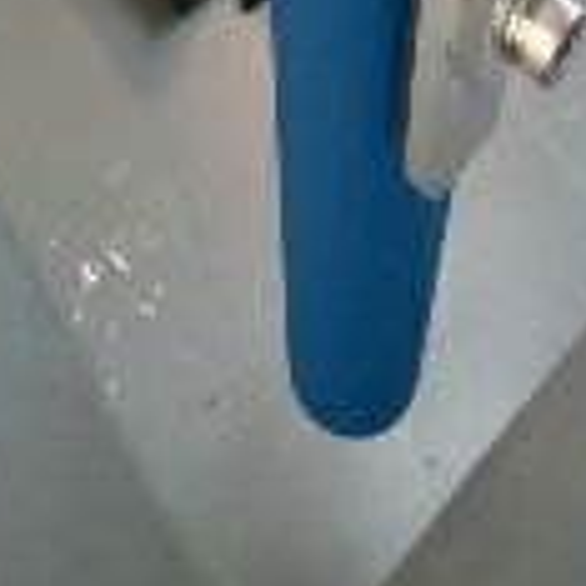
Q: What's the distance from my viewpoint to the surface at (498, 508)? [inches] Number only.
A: 13.0
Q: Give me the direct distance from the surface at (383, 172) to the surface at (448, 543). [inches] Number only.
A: 8.2
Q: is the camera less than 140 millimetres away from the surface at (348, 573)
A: no
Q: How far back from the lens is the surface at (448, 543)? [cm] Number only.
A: 33.3
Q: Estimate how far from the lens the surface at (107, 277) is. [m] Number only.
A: 0.396
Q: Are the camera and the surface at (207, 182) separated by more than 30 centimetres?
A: yes
